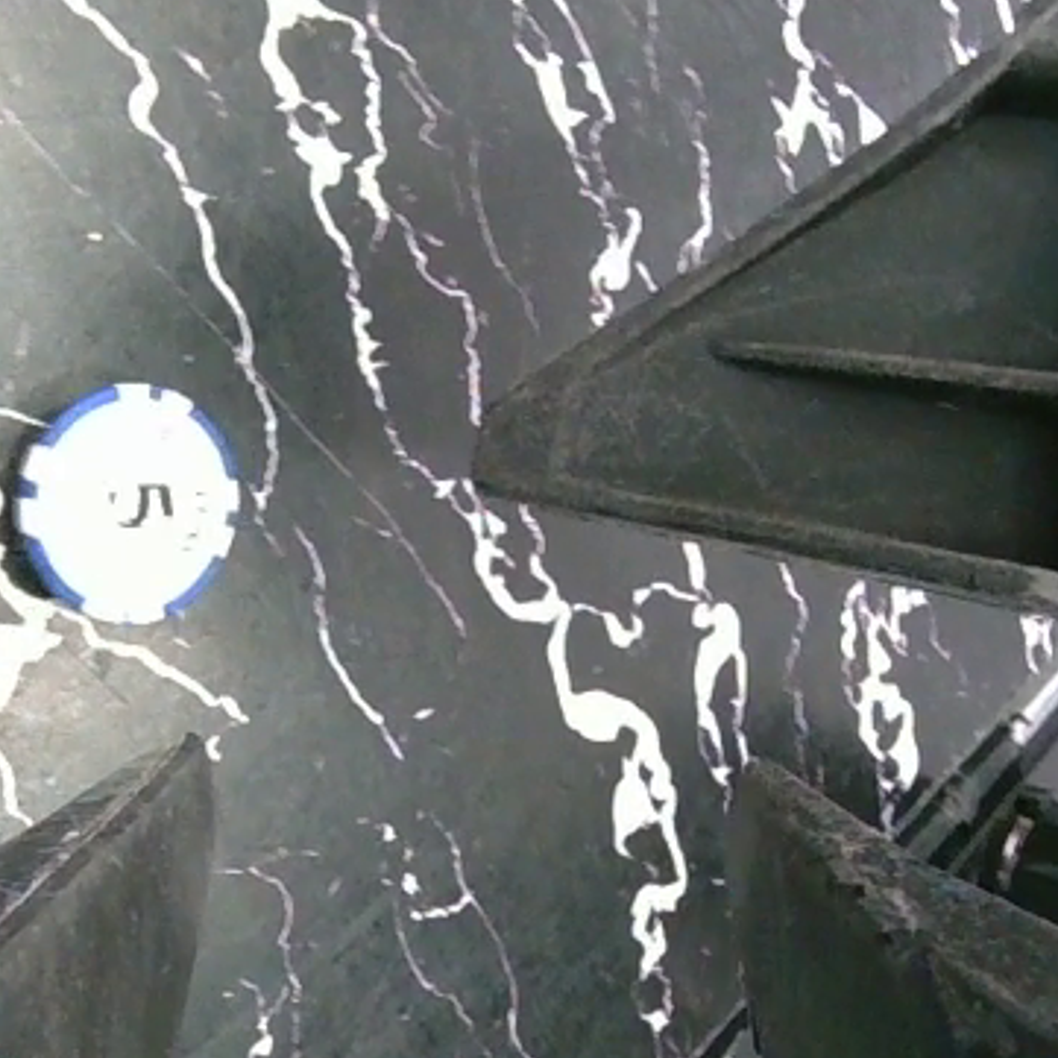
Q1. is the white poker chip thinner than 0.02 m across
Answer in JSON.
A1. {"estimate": false}

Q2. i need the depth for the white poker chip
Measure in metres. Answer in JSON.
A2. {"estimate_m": 0.216}

